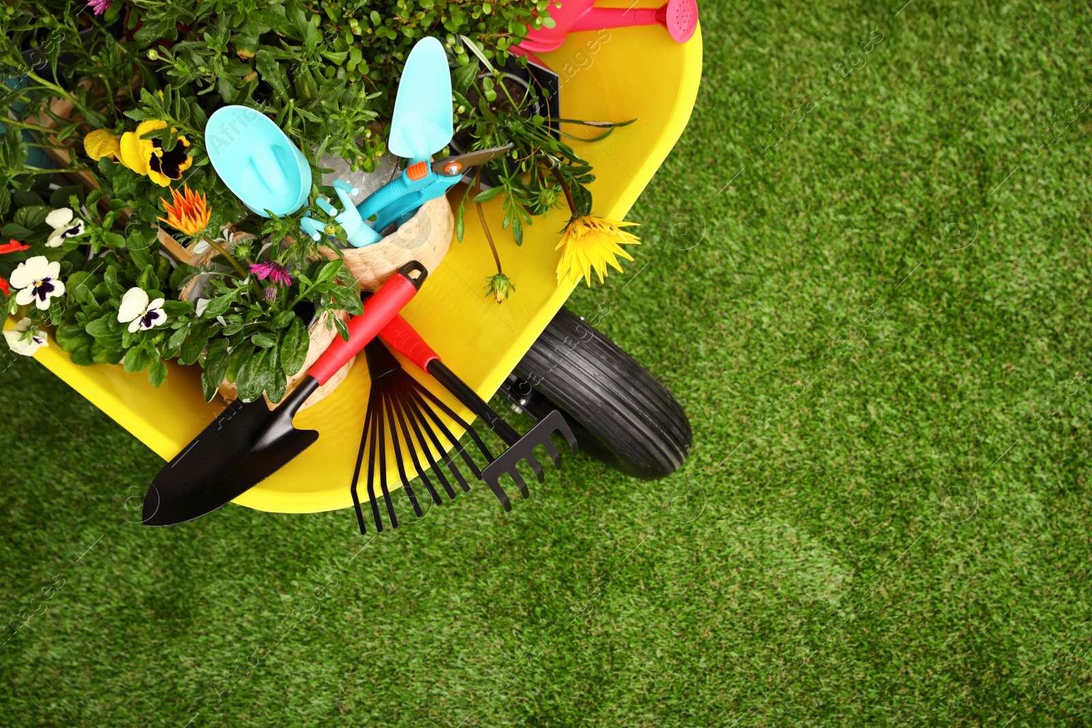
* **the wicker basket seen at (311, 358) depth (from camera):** 74 cm
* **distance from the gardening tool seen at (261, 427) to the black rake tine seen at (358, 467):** 9 cm
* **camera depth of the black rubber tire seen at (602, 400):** 94 cm
